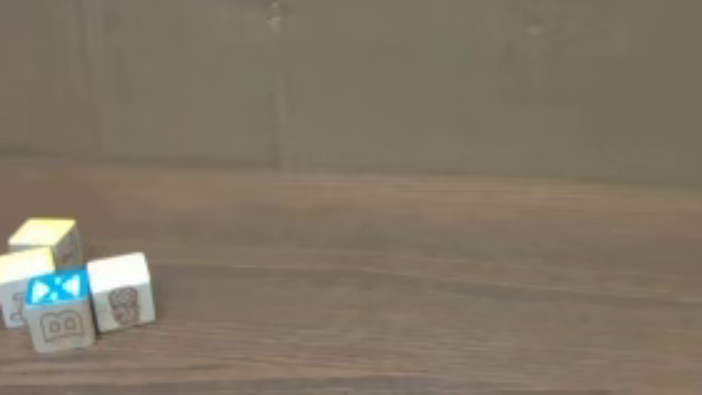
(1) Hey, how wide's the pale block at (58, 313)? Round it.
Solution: approx. 3 centimetres
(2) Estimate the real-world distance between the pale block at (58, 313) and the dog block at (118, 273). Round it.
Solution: approx. 4 centimetres
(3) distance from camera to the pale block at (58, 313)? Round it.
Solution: approx. 42 centimetres
